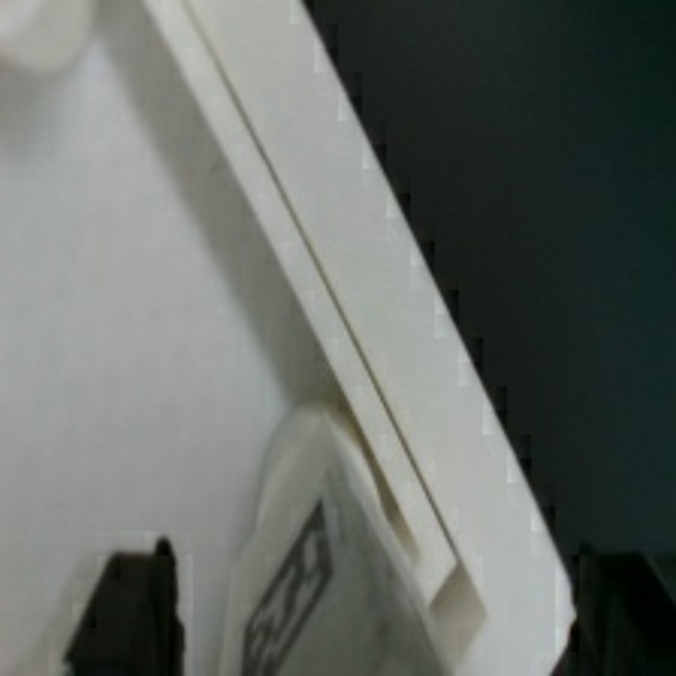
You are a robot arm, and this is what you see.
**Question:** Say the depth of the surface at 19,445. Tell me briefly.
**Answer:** 13.5 cm from the camera.

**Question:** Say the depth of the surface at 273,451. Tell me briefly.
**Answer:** 14.0 cm from the camera.

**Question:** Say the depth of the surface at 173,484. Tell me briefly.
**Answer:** 14.0 cm from the camera.

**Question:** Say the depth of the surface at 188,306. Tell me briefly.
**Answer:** 13.7 cm from the camera.

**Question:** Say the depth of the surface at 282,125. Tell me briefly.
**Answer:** 11.1 cm from the camera.

